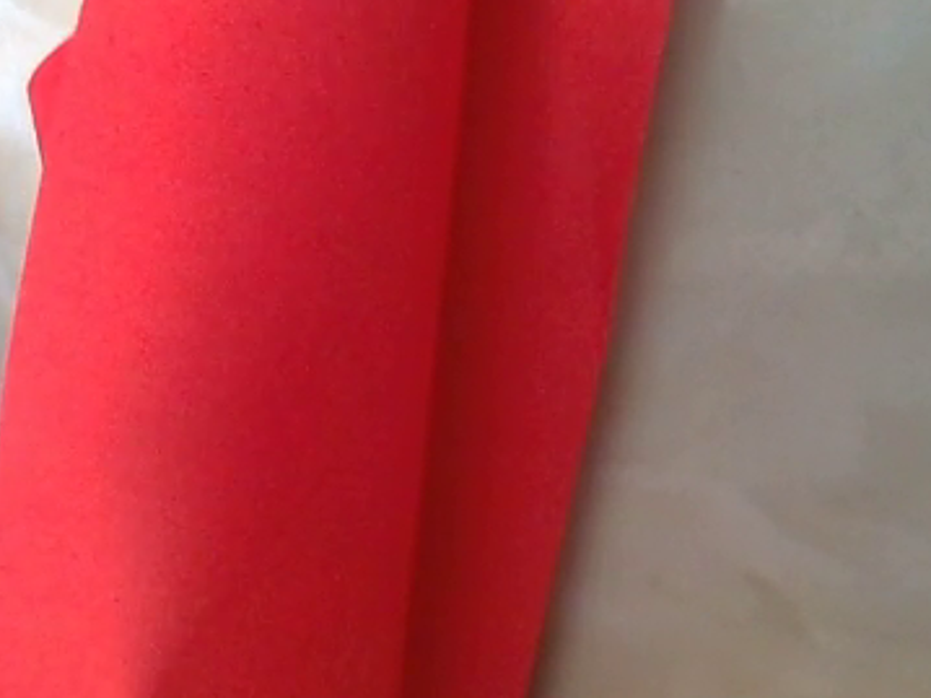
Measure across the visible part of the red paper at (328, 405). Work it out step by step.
True size ≈ 4.7 cm
Endpoints: (10, 342), (583, 456)
Apparent size = √((583 - 10)² + (456 - 342)²) = 584 px
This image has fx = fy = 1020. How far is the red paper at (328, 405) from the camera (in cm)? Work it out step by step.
Depth = focal length × true size / apparent size = 1020 × 4.7 / 584 = 8.2 cm
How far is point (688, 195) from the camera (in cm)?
7.4
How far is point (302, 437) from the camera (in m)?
0.077
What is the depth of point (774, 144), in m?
0.069
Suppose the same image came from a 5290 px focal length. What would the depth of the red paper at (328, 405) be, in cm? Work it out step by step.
Depth = focal length × true size / apparent size = 5290 × 4.7 / 584 = 42.6 cm
